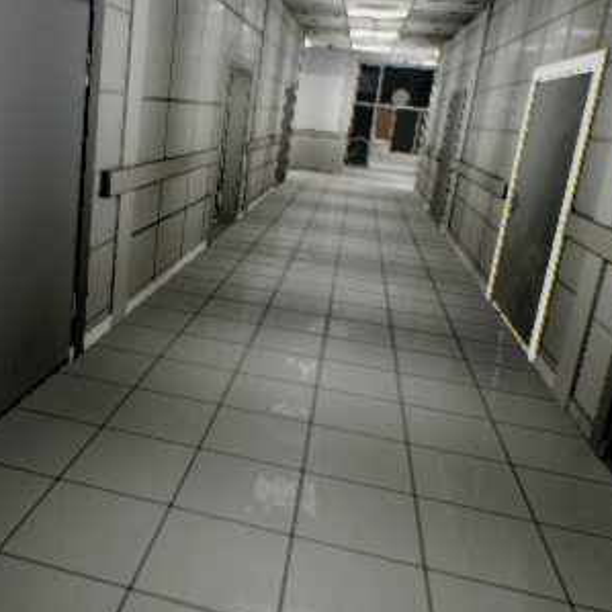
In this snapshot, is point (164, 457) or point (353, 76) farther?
point (353, 76)

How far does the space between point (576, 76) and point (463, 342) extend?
2.13 meters

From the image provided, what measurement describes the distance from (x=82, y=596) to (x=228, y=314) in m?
3.21

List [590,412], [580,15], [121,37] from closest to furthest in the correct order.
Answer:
[121,37] < [590,412] < [580,15]

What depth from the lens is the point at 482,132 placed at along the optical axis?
8.66 meters

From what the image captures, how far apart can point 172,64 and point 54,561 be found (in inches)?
156

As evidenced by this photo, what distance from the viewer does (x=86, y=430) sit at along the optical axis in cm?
313

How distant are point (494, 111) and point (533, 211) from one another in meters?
2.77

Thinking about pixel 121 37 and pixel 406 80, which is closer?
pixel 121 37

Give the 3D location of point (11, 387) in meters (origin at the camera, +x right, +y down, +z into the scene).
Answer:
(-1.48, 0.41, 3.11)

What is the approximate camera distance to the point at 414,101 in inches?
830

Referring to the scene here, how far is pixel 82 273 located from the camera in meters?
3.78

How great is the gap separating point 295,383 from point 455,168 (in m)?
6.77

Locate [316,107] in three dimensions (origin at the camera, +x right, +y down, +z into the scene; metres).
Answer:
(0.18, -5.54, 18.14)

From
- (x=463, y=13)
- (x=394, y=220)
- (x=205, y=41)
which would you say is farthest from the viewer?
(x=394, y=220)

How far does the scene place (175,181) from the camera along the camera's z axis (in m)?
5.67

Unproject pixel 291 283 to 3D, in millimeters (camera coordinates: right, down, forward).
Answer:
(-180, -238, 6418)

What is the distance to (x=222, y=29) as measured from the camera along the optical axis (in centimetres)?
653

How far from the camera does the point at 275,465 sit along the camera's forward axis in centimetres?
316

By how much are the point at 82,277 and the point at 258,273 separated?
2962 millimetres

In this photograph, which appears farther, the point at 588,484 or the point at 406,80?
the point at 406,80

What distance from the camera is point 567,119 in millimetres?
5201

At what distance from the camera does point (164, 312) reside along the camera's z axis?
502 cm
